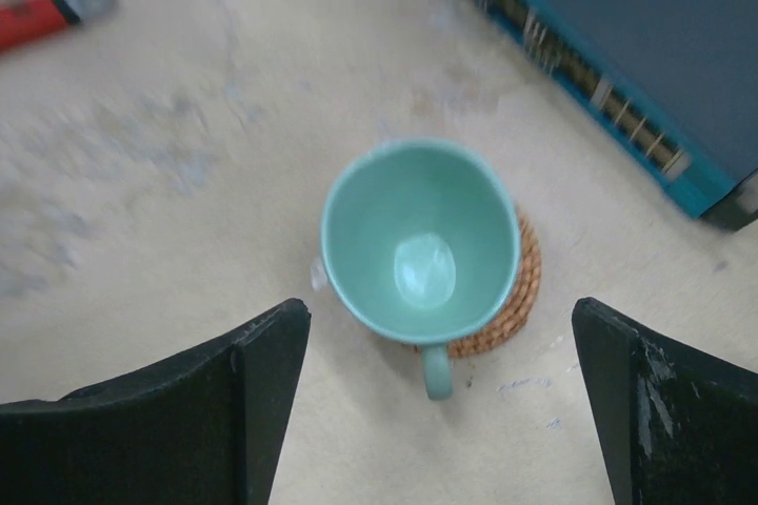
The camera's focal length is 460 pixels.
Tell me the width of the teal cup at pixel (419, 218) in the real world. Give it in centimetres.
8.8 cm
Length of the straight line joining the coaster at pixel (510, 320) and the teal cup at pixel (419, 218)? Give it in centimetres.
7.4 cm
What depth does the camera see the teal cup at pixel (419, 218) at? Give it in centimetres.
25.0 cm
